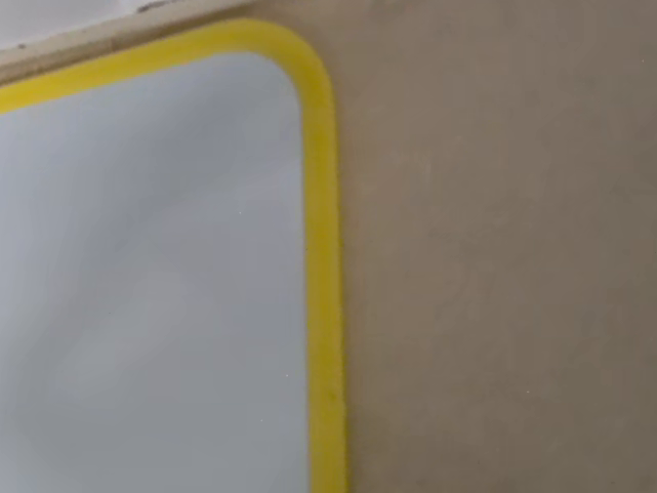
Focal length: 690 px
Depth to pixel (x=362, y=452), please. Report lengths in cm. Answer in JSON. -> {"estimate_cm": 12}
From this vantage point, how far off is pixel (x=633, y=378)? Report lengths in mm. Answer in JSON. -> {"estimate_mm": 121}
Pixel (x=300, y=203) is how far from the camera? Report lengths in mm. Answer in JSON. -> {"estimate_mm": 136}
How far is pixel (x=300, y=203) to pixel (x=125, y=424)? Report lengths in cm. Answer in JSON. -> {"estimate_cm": 5}
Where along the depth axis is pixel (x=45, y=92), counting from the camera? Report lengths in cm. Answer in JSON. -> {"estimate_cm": 15}
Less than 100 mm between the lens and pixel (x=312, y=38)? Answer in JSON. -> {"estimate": false}
